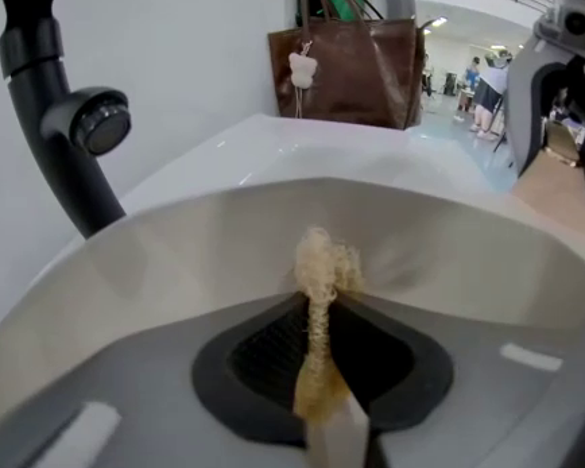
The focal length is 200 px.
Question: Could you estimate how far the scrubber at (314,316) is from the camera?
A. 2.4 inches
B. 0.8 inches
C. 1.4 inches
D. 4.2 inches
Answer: D

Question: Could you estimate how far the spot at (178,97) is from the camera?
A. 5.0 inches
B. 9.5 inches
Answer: B

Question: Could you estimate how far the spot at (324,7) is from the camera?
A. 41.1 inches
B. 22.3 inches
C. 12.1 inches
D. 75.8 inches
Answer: C

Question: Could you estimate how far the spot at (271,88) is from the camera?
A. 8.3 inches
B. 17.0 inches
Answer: B

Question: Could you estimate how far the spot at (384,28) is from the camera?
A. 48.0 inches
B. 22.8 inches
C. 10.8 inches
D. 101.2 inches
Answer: C

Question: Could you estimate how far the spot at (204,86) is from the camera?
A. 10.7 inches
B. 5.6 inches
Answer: A

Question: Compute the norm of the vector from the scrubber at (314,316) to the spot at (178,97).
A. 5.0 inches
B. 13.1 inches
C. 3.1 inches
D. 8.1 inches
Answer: B

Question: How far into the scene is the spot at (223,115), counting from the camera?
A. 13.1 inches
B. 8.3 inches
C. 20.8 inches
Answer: A

